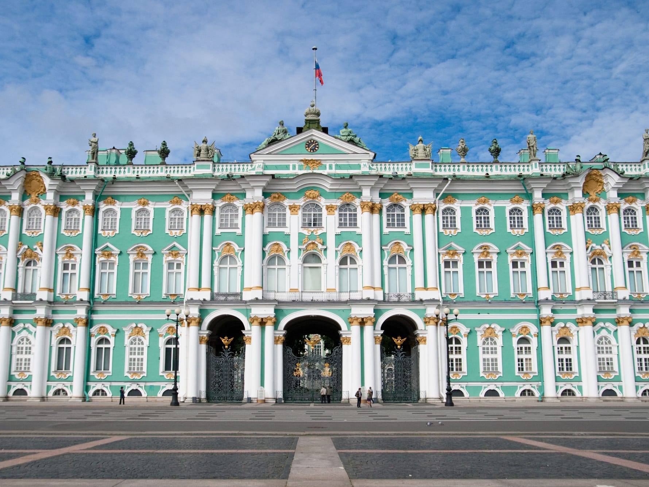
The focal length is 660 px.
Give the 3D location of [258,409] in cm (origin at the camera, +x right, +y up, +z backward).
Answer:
(-365, -919, -3641)

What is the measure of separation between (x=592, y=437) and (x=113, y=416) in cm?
2078

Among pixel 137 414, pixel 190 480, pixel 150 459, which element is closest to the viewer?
pixel 190 480

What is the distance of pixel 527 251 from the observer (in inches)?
1833

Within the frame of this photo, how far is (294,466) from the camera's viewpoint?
1390 cm

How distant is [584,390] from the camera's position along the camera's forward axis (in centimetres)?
4427

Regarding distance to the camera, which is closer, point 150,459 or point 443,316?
point 150,459

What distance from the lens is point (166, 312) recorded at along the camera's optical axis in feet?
147

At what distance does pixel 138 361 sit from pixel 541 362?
27490 millimetres

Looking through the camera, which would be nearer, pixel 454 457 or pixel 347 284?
pixel 454 457

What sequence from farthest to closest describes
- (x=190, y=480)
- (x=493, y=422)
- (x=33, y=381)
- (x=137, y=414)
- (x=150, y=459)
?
(x=33, y=381)
(x=137, y=414)
(x=493, y=422)
(x=150, y=459)
(x=190, y=480)

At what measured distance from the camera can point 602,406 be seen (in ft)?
128

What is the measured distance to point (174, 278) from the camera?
4622cm

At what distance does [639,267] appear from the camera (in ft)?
154

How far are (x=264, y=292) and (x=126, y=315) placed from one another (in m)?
9.81

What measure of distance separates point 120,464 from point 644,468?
11.1 metres

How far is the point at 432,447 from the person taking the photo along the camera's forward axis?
1723 cm

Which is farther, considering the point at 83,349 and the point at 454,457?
the point at 83,349

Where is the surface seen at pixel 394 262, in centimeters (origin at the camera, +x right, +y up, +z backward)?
(492, -130, -4604)

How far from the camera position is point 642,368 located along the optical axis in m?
45.0

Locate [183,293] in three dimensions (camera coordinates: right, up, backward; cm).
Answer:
(-987, -347, -4576)

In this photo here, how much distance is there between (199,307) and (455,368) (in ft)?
58.4

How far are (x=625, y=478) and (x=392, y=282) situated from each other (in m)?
33.1
